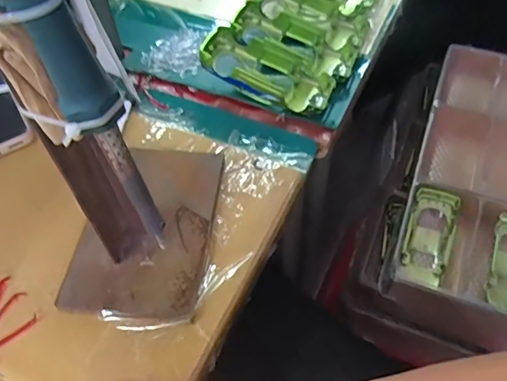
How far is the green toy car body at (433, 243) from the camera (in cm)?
57.4
